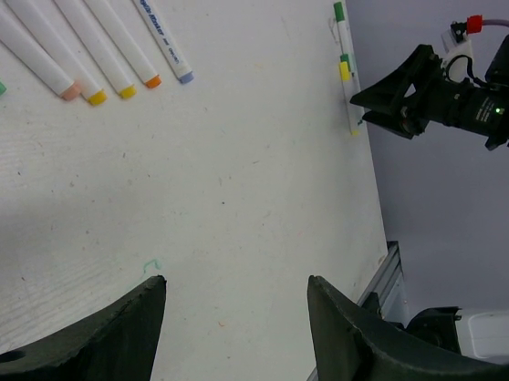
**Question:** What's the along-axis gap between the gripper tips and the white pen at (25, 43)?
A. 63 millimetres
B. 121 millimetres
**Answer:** B

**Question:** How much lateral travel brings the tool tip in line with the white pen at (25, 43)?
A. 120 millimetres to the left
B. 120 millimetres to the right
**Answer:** A

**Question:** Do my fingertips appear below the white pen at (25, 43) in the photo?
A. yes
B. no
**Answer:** A

